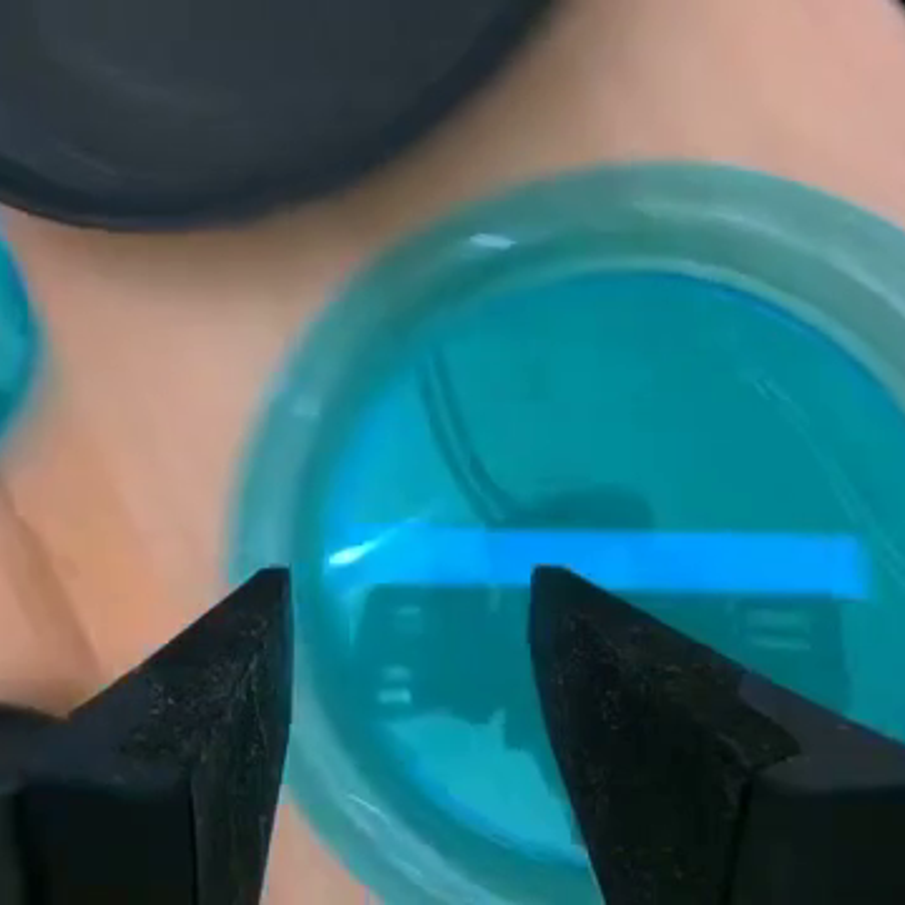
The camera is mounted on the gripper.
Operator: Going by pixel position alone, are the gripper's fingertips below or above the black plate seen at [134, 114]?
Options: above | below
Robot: below
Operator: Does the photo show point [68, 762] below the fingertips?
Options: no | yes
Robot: yes
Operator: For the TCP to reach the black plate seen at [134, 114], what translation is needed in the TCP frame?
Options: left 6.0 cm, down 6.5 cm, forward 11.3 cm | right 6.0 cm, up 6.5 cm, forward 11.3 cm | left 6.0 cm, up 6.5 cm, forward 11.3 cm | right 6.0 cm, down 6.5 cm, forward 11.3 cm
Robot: left 6.0 cm, up 6.5 cm, forward 11.3 cm
